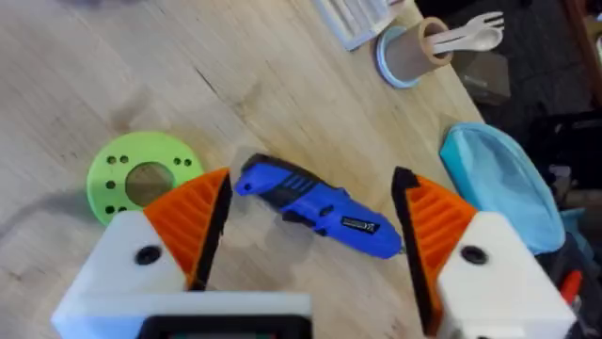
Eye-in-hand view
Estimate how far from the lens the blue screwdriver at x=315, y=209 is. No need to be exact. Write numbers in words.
thirty-four centimetres

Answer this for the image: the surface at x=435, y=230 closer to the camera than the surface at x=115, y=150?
yes

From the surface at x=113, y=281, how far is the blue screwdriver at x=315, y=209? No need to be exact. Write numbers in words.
twenty-four centimetres

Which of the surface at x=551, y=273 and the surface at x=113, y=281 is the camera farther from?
the surface at x=551, y=273

